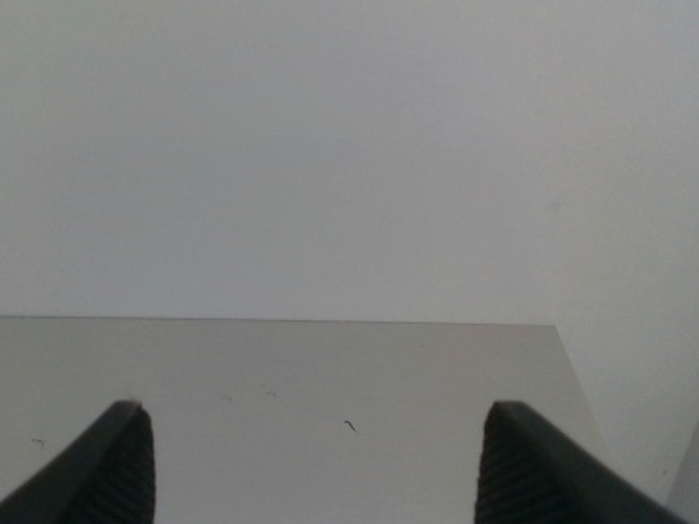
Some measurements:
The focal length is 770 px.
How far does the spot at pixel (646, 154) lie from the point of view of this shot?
About 55.9 cm.
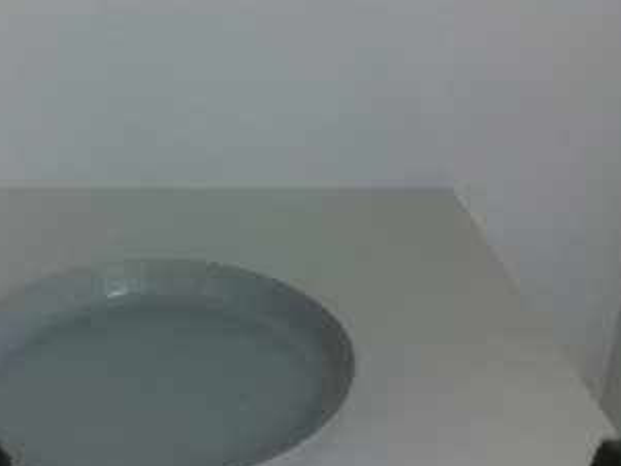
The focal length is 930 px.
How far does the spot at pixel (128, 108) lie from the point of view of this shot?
About 61.3 cm.
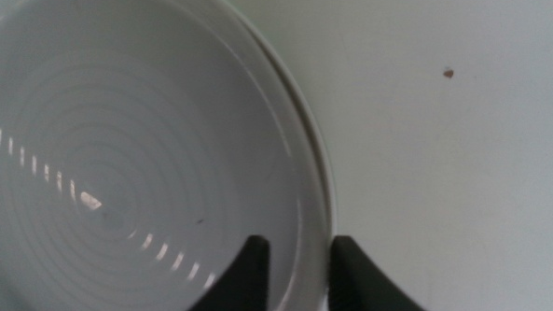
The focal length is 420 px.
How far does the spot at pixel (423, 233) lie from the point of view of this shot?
About 14.2 cm.
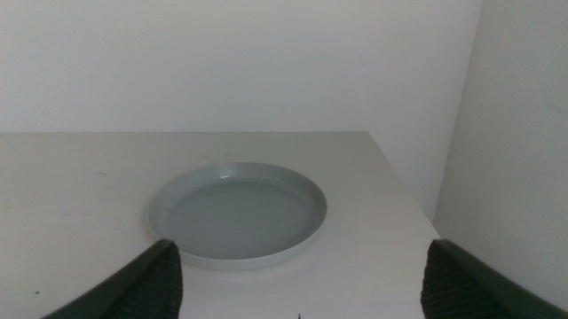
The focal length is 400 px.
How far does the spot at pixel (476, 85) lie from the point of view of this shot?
About 60.0 cm.
